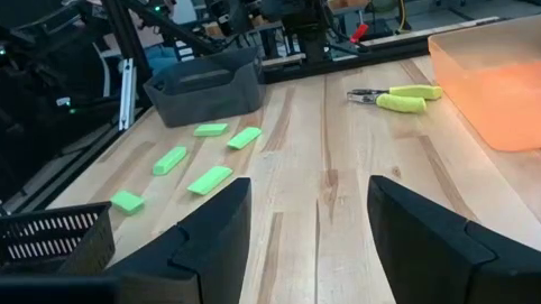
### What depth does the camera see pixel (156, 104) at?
about 61.1 cm

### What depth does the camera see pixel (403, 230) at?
about 8.8 cm

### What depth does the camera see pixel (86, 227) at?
about 36.5 cm

